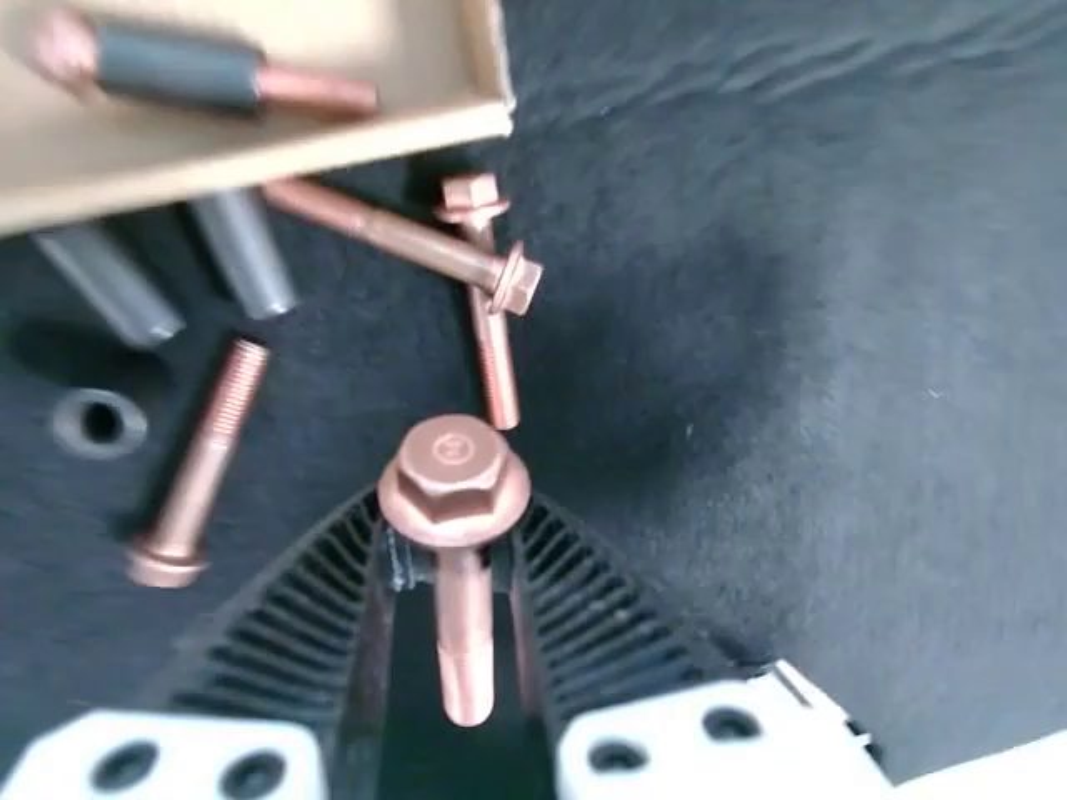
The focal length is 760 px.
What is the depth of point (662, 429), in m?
0.23
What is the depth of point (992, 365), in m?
0.24
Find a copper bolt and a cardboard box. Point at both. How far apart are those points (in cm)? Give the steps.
Copper bolt: pixel (164, 559), depth ~ 21.4 cm
Cardboard box: pixel (79, 159), depth ~ 18.0 cm
Difference across the image ~ 10.2 cm
Depth difference = 21.4 - 18.0 = 3.4 cm
Distance = sqrt(difference across the image**2 + depth difference**2) = sqrt(10.2**2 + 3.4**2) = 10.8 cm
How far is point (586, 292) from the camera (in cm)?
21.8
